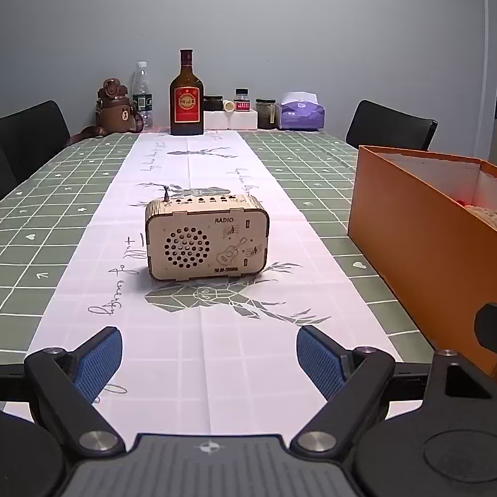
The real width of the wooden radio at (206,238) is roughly 8 cm.
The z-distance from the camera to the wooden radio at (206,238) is 34 cm.
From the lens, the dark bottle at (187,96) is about 100 cm away.
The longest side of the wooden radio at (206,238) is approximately 11 cm.
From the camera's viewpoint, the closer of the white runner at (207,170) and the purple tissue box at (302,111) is the white runner.
